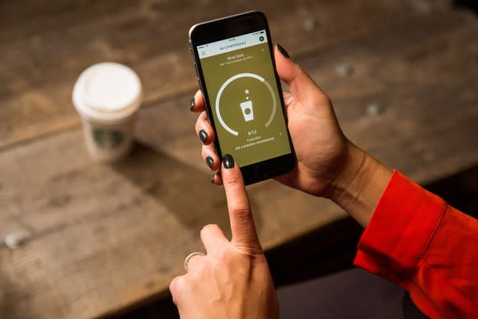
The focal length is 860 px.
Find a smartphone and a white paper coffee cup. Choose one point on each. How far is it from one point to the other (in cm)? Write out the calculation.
Smartphone: pixel (243, 94), depth: about 74.1 cm
White paper coffee cup: pixel (108, 109), depth: about 79.9 cm
Offset in the image plane: about 12.6 cm
Depth offset = 79.9 - 74.1 = 5.8 cm
Straight-line distance = sqrt(offset in the image plane^2 + depth offset^2) = sqrt(12.6^2 + 5.8^2) = 13.9 cm
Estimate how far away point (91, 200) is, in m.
0.835
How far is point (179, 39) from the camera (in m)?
0.969
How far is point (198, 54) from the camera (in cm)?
72.9
